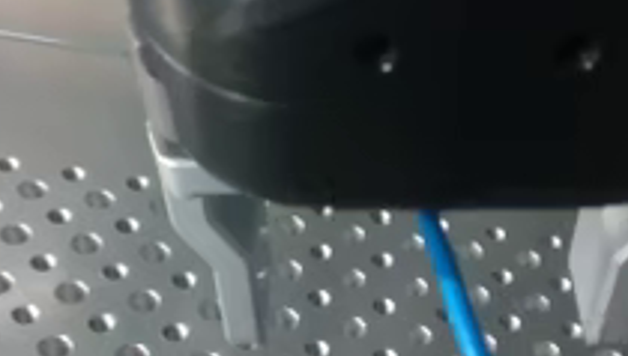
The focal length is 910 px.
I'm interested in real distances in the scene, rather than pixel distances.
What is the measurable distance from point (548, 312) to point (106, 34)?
19.6 cm

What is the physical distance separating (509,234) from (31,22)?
0.20 metres

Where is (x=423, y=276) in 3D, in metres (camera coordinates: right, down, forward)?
(0.034, 0.031, 0.283)

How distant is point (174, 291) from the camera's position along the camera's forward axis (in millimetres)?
264

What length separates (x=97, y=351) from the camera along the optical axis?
244 millimetres

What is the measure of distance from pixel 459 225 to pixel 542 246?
0.03 metres

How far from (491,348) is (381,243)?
5.1 centimetres

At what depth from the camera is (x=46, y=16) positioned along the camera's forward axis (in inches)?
14.16

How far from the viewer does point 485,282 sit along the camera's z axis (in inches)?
11.27

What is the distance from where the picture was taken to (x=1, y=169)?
0.30 meters

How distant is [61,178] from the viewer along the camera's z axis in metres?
0.29

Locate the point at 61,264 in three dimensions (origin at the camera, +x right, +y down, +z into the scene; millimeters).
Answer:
(-73, 25, 265)

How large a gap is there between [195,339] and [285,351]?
2.5 centimetres

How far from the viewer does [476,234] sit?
30.3cm

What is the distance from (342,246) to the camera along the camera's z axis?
288mm

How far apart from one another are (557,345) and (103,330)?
134 millimetres

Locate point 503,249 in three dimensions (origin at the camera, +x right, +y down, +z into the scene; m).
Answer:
(0.063, 0.024, 0.299)

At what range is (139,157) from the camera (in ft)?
1.00
